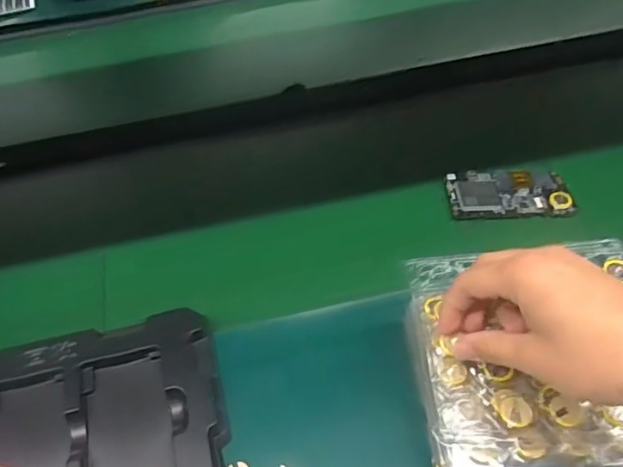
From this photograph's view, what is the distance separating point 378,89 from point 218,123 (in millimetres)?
388

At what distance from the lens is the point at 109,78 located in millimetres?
1157

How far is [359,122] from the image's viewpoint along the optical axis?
1320 mm

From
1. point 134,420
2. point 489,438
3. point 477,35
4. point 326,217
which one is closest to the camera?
point 489,438

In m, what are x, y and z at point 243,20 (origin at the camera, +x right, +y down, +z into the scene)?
(-0.154, -0.476, 1.196)

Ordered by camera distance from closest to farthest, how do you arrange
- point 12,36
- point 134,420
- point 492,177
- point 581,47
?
1. point 134,420
2. point 492,177
3. point 12,36
4. point 581,47

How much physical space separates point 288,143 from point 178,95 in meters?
0.288

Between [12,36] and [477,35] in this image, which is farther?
[477,35]

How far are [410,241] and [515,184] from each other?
841 millimetres

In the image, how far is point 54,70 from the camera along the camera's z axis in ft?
3.335

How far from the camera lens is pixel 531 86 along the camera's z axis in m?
1.222

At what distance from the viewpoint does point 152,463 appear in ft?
1.267

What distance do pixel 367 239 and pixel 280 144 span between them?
1.151ft

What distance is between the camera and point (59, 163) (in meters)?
1.073

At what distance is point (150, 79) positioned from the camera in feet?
4.030

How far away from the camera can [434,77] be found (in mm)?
1258

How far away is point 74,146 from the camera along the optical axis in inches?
43.06

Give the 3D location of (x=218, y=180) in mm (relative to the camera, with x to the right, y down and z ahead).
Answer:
(-229, -130, 1287)

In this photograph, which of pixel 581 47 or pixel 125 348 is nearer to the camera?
pixel 125 348

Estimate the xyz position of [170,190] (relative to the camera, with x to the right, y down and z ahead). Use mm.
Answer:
(-337, -102, 1239)

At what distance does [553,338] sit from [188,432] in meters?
0.268

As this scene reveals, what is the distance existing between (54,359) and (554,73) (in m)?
1.159

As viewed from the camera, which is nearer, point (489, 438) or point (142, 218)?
point (489, 438)
